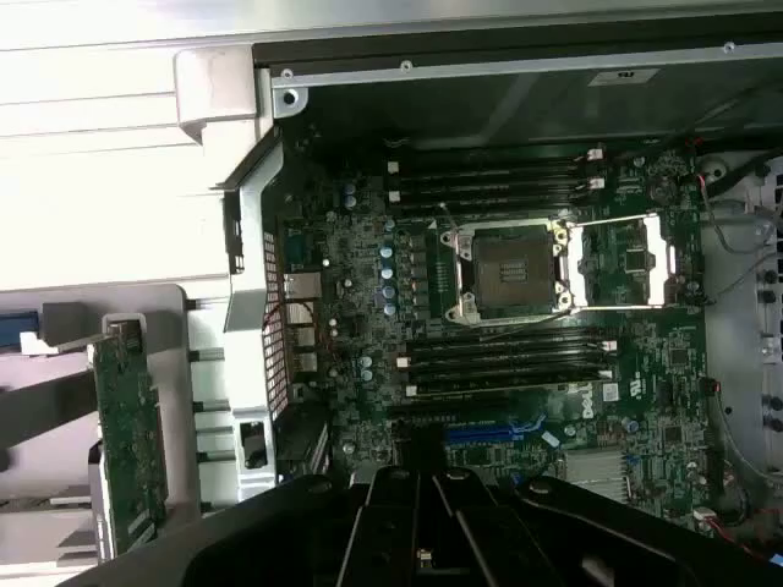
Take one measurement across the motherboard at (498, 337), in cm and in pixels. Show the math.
Physical size ≈ 24.3 cm
Edge pixels: (493, 149), (502, 480)
Size in the image = √((502 − 493)² + (480 − 149)²) = 331 px
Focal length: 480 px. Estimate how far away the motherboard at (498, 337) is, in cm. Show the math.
Distance = focal length × physical size ÷ size in the image = 480 × 24.3 ÷ 331 = 35.2 cm
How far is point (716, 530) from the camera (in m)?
0.353
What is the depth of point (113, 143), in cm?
36.4
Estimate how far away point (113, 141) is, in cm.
36.3
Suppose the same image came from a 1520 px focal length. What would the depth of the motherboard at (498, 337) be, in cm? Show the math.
Distance = focal length × physical size ÷ size in the image = 1520 × 24.3 ÷ 331 = 111.6 cm
